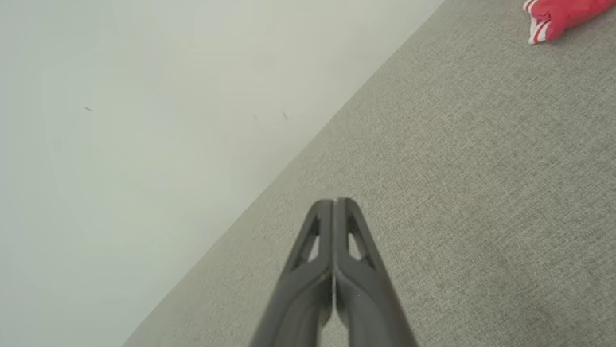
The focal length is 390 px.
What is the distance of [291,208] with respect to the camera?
0.425 m

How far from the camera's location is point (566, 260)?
0.158 meters

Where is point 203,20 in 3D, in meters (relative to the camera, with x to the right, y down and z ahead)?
(-0.149, -0.219, 0.591)

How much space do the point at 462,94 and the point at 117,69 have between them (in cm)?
52.7

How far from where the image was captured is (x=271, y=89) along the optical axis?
63.6 cm

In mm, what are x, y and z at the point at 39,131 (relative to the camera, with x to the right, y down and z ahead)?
(-429, -66, 664)

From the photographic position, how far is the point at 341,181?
379 millimetres

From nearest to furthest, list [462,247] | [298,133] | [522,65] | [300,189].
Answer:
[462,247] < [522,65] < [300,189] < [298,133]

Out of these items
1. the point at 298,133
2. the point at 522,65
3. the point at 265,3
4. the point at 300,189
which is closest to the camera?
the point at 522,65

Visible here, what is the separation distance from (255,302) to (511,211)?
23.9 centimetres

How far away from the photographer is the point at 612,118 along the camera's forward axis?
17.8 cm

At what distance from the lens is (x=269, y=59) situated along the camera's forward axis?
0.616m

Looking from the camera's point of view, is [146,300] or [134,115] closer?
[134,115]

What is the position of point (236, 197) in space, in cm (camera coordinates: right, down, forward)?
(-13.0, 4.5, 72.4)

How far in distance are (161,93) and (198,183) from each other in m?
0.162

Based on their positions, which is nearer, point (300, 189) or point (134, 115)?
point (300, 189)

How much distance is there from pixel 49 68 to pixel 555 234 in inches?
27.35

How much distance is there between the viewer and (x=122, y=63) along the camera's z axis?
618 millimetres

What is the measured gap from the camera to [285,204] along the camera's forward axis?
0.448 meters

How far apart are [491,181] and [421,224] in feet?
0.169

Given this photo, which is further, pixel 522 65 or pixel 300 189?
pixel 300 189

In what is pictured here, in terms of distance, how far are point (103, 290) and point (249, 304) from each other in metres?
0.599

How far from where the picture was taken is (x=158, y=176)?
2.307 ft
